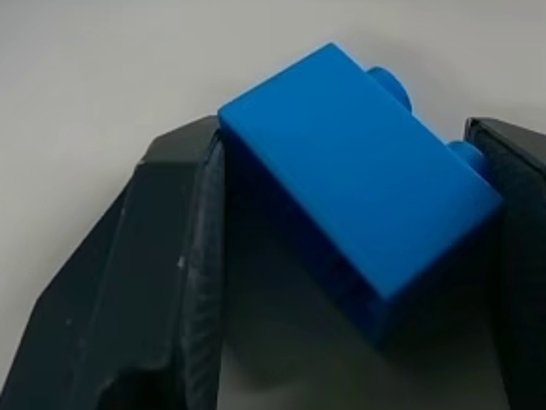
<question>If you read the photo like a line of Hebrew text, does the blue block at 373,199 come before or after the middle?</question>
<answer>before</answer>
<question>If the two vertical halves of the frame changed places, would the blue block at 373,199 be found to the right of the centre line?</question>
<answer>no</answer>
